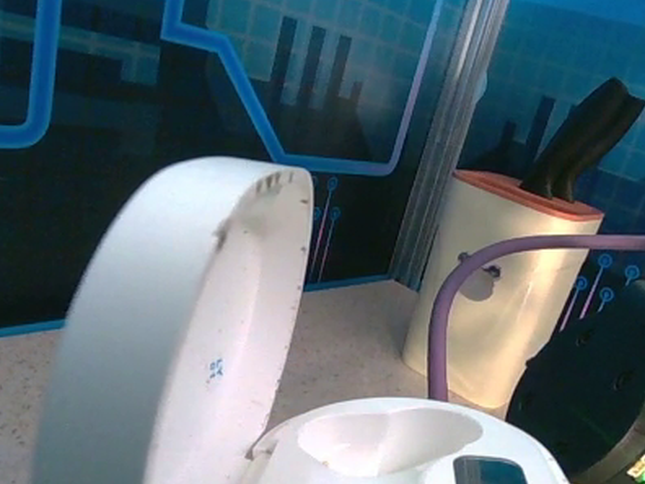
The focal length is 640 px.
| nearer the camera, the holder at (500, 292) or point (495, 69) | the holder at (500, 292) |
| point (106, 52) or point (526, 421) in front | point (526, 421) |
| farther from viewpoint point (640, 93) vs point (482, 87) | point (482, 87) |
